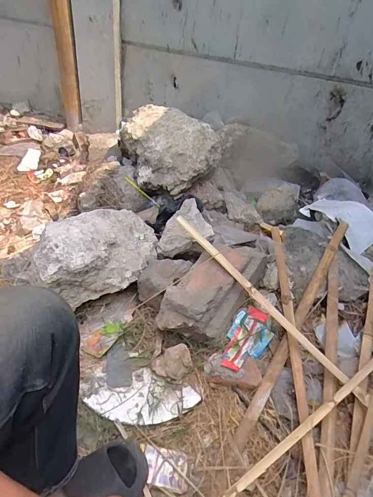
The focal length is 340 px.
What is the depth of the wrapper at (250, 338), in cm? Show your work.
Edges: (262, 311), (232, 370)
Real size ≈ 17.7 cm
Size in the image = sqrt((262 - 232)^2 + (370 - 311)^2) = 66 px
Depth = focal length * real size / size in the image = 340 * 17.7 / 66 = 91.2 cm
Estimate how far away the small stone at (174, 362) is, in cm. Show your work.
Edges: (156, 375), (186, 345)
Real size ≈ 10.4 cm
Size in the image = sqrt((186 - 156)^2 + (375 - 345)^2) = 42 px
Depth = focal length * real size / size in the image = 340 * 10.4 / 42 = 84.2 cm
